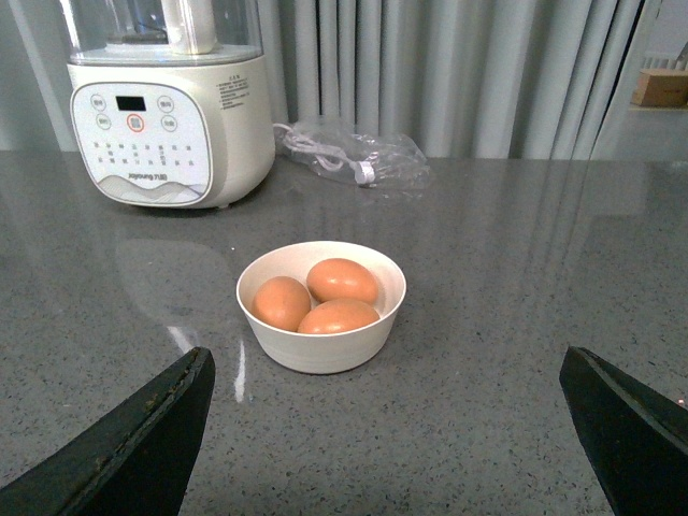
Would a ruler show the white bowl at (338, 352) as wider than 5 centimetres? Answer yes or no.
yes

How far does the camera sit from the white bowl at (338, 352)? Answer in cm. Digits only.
27.0

